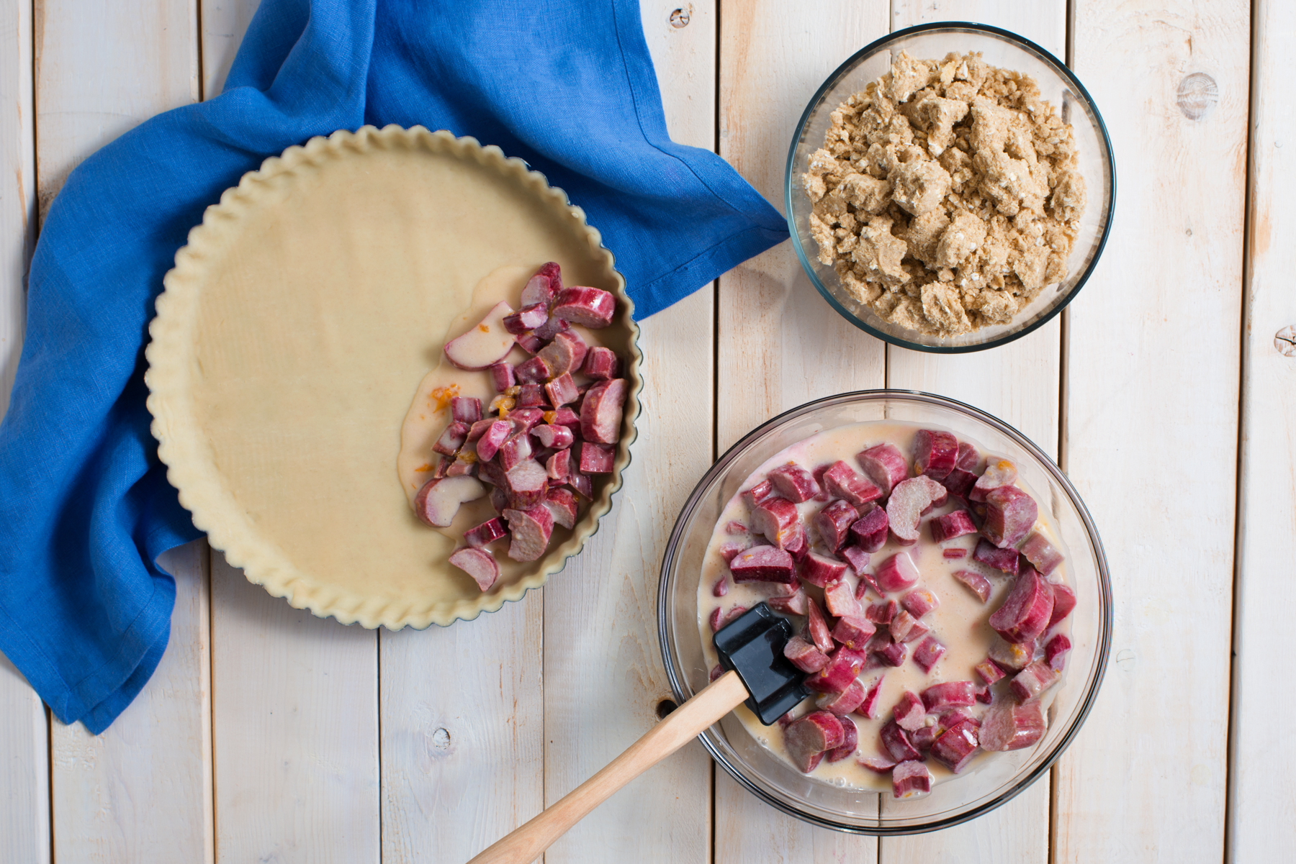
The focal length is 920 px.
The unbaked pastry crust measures 274 mm across.
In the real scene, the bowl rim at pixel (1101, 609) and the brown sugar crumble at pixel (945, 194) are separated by 248 mm, point to point.
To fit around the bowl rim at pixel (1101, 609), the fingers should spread 250 mm.
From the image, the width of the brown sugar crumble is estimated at 140 mm.
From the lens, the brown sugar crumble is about 457 mm away.
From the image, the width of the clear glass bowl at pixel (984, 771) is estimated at 250 mm.
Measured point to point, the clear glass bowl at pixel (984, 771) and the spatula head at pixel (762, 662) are 156 mm apart.
